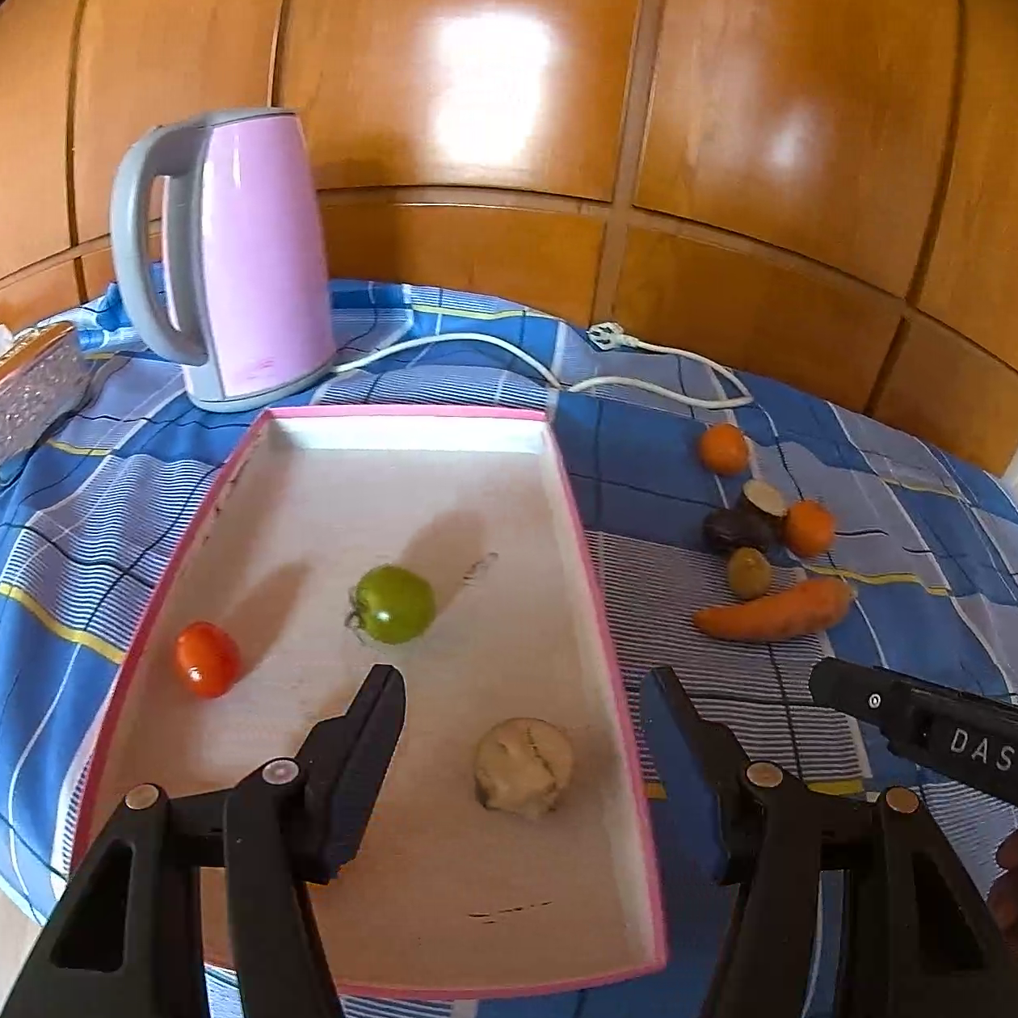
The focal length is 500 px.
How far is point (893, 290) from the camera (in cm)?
40.9
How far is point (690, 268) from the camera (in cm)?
44.6
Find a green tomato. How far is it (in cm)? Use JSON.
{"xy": [393, 603], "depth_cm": 18.5}
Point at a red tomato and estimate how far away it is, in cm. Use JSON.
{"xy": [206, 658], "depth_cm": 15.8}
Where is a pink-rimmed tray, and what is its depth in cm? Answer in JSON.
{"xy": [504, 519], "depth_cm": 26.8}
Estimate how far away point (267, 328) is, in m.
0.307
